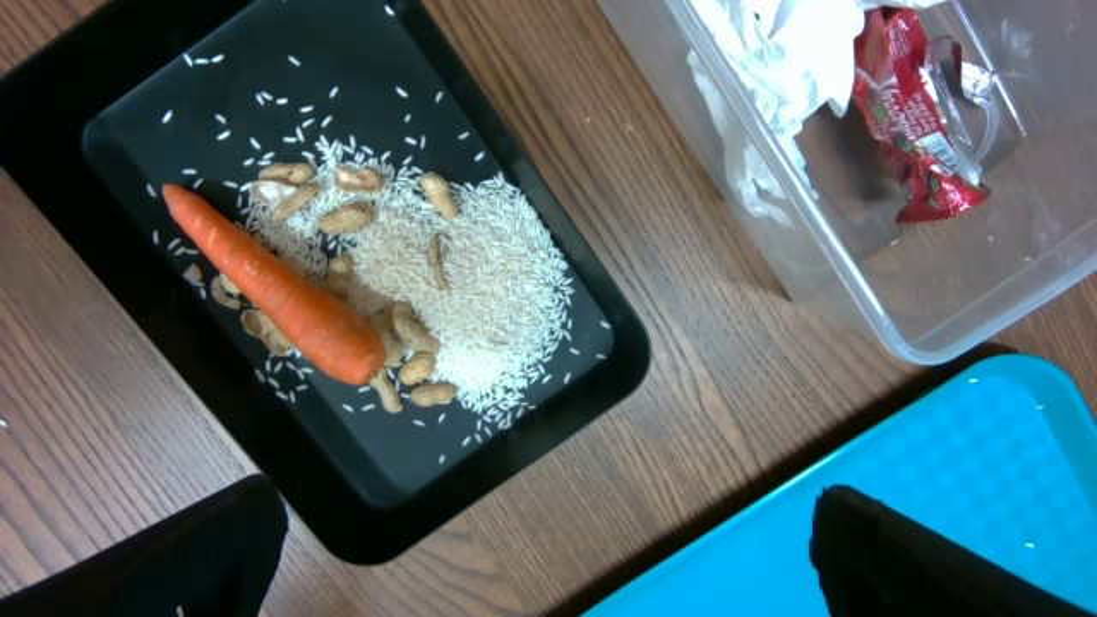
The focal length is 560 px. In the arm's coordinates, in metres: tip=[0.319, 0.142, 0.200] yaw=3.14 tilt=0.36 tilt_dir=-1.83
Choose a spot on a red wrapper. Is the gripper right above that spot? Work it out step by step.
Red wrapper: at (938, 170)
Where the gripper would land: (513, 333)
Offset right in the picture: about 0.185 m
Offset up in the picture: about 0.080 m
Picture right, in the arm's axes = (cos(yaw), sin(yaw)) = (cos(3.14), sin(3.14)) = (-1.000, 0.002)
Picture up, in the arm's axes = (-sin(yaw), cos(yaw)) = (-0.002, -1.000)
Move = offset right * picture right + offset up * picture up = 0.185 * (-1.000, 0.002) + 0.080 * (-0.002, -1.000) = (-0.185, -0.080) m
Goal = tip + move = (0.319, 0.142) + (-0.185, -0.080) = (0.134, 0.062) m
Length of the move = sqrt((-0.185)^2 + (-0.080)^2) = 0.202 m
Lined up (within 0.02 m)? 0.202 >= 0.02, so no
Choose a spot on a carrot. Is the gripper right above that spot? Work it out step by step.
Carrot: at (336, 340)
Where the gripper would land: (513, 333)
Offset right in the picture: about -0.084 m
Offset up in the picture: about 0.001 m
Picture right, in the arm's axes = (cos(yaw), sin(yaw)) = (cos(3.14), sin(3.14)) = (-1.000, 0.002)
Picture up, in the arm's axes = (-sin(yaw), cos(yaw)) = (-0.002, -1.000)
Move = offset right * picture right + offset up * picture up = -0.084 * (-1.000, 0.002) + 0.001 * (-0.002, -1.000) = (0.084, -0.001) m
Goal = tip + move = (0.319, 0.142) + (0.084, -0.001) = (0.403, 0.141) m
Length of the move = sqrt(0.084^2 + (-0.001)^2) = 0.084 m
Lined up (within 0.02 m)? 0.084 >= 0.02, so no
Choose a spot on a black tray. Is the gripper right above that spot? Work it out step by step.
Black tray: at (367, 520)
Where the gripper would land: (513, 333)
Offset right in the picture: about -0.080 m
Offset up in the picture: about -0.103 m
Picture right, in the arm's axes = (cos(yaw), sin(yaw)) = (cos(3.14), sin(3.14)) = (-1.000, 0.002)
Picture up, in the arm's axes = (-sin(yaw), cos(yaw)) = (-0.002, -1.000)
Move = offset right * picture right + offset up * picture up = -0.080 * (-1.000, 0.002) + (-0.103) * (-0.002, -1.000) = (0.080, 0.103) m
Goal = tip + move = (0.319, 0.142) + (0.080, 0.103) = (0.399, 0.245) m
Length of the move = sqrt(0.080^2 + 0.103^2) = 0.130 m
Lined up (within 0.02 m)? 0.130 >= 0.02, so no
